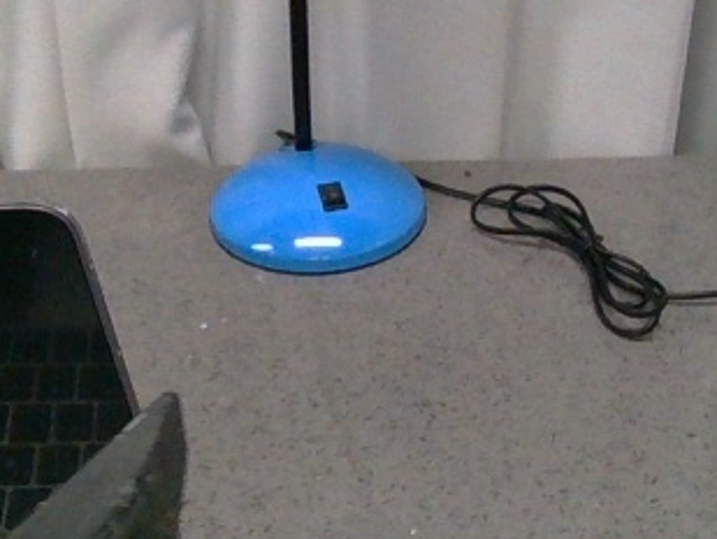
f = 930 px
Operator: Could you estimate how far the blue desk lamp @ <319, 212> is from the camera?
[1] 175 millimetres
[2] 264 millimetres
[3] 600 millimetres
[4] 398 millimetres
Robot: 3
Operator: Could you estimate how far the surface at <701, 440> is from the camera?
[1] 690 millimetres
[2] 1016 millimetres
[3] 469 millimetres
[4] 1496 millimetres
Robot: 3
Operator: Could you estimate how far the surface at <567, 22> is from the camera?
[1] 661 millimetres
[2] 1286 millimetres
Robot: 1
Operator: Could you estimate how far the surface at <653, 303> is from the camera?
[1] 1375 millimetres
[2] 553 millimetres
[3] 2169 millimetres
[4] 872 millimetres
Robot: 2
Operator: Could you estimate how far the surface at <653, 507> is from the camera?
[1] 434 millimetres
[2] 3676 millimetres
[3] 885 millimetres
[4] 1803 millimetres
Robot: 1
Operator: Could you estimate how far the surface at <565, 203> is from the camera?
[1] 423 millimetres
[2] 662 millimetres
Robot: 2
